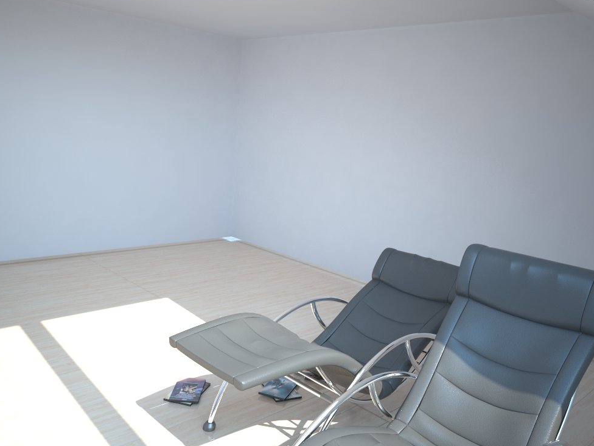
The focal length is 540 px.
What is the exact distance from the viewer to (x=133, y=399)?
3460 mm

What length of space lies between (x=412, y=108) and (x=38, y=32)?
4.16 metres

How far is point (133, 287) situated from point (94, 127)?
2153 mm

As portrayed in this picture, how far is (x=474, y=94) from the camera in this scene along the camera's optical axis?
531 cm

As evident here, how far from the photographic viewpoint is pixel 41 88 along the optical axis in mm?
6027

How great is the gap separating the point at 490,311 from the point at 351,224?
12.5 ft

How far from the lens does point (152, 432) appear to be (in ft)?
10.2

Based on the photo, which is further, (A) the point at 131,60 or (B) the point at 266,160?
(B) the point at 266,160

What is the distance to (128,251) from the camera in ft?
23.3

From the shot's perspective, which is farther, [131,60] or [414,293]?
[131,60]

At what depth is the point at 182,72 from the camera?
7.21m

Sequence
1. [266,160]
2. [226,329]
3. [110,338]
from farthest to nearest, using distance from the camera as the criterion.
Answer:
1. [266,160]
2. [110,338]
3. [226,329]

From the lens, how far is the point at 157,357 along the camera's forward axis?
160 inches

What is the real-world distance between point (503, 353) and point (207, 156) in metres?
5.82

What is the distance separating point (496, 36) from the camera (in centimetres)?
511

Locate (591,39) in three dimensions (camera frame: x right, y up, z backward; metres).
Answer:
(2.47, 1.53, -4.53)

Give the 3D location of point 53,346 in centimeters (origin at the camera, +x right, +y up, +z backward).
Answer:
(-187, -94, -413)

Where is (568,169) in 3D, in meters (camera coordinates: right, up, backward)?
(2.38, 0.47, -4.74)

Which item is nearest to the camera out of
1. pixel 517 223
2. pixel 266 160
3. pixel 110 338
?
pixel 110 338

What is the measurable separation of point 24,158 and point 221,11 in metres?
2.74

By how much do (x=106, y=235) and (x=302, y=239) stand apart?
2524 mm

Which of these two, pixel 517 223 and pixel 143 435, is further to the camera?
pixel 517 223

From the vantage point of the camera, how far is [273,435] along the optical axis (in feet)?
10.4
